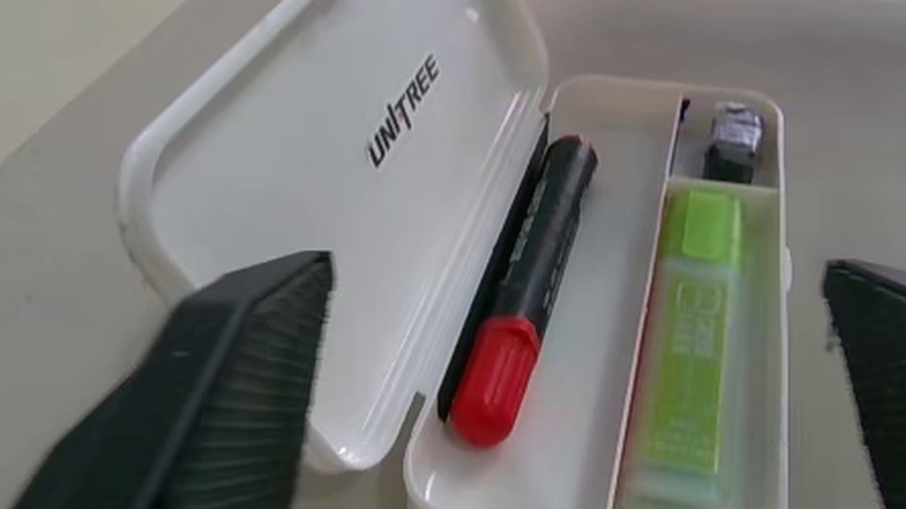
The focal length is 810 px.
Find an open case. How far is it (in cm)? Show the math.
Position in the image: (345, 129)
Opposite edges: (228, 55), (787, 463)
Span in pixels = sqrt((787 - 228)**2 + (463 - 55)**2) = 692 px
Physical span ~ 15.9 cm
Depth = focal length * physical span / span in pixels = 810 * 15.9 / 692 = 18.6 cm
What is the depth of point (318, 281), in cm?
9.9
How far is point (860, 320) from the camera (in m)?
0.094
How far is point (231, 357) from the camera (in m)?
0.071
